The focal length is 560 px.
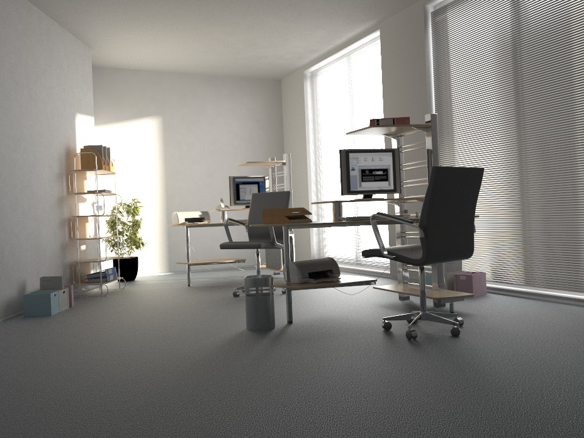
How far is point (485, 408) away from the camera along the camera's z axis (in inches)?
87.1

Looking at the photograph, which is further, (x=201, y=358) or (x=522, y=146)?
(x=522, y=146)

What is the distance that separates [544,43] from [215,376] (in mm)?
3751

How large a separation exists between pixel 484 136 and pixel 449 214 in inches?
82.3

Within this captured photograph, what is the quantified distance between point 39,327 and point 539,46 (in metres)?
4.63

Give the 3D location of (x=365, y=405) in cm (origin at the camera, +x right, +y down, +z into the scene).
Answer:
(30, 77, 230)

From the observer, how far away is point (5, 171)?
4.91m

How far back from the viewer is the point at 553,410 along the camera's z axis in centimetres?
215

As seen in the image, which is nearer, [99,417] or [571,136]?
[99,417]

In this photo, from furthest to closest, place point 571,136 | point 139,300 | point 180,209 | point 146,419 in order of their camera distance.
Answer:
point 180,209, point 139,300, point 571,136, point 146,419

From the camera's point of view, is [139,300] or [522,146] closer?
[522,146]

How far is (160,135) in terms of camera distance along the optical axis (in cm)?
820

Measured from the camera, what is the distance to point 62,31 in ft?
20.4

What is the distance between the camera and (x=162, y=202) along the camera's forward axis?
821 cm

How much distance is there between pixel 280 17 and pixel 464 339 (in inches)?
168

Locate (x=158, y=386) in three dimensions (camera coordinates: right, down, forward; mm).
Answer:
(-640, 804, 2696)

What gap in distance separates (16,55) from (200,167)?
3569 millimetres

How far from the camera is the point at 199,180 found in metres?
8.45

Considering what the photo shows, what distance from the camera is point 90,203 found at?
22.4 feet

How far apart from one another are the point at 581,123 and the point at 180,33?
445 cm

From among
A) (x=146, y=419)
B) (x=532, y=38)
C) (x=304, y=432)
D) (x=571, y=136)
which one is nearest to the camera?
(x=304, y=432)

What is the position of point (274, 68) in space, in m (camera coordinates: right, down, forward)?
(-0.26, -2.25, 8.32)

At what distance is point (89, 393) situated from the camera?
2.63 m
